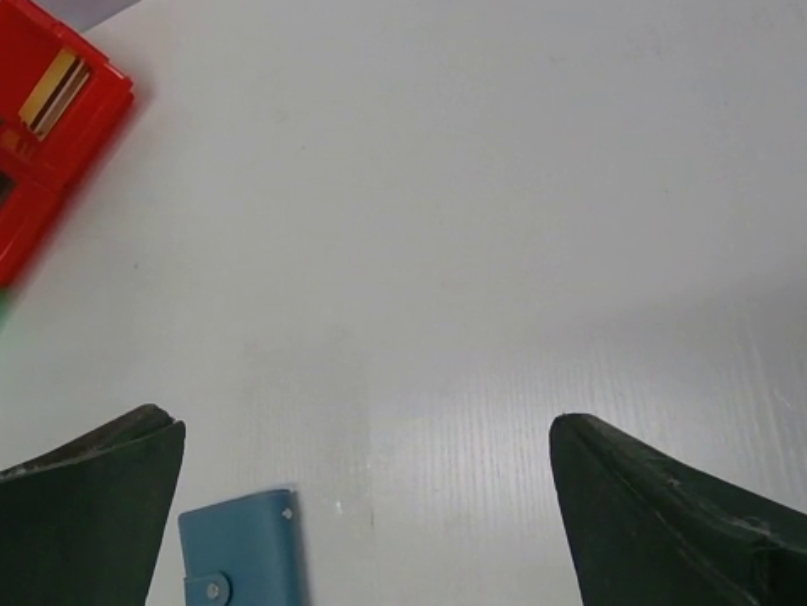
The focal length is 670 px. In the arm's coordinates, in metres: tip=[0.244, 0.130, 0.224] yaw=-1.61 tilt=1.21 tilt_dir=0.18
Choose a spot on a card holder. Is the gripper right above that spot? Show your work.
Card holder: at (245, 586)
Going straight down, the gripper lands at: (582, 490)
Error right in the picture ≈ -0.197 m
Error up in the picture ≈ -0.053 m
Picture right, in the arm's axes = (cos(yaw), sin(yaw)) = (cos(-1.61), sin(-1.61)) = (-0.039, -0.999)
Picture up, in the arm's axes = (-sin(yaw), cos(yaw)) = (0.999, -0.039)
Move = error right × picture right + error up × picture up = -0.197 × (-0.039, -0.999) + (-0.053) × (0.999, -0.039) = (-0.045, 0.199) m
New position = tip + move = (0.244, 0.130) + (-0.045, 0.199) = (0.199, 0.329) m
Length of the move = √((-0.045)² + 0.199²) = 0.204 m
Lined up (within 0.02 m)? 0.204 ≥ 0.02, so no
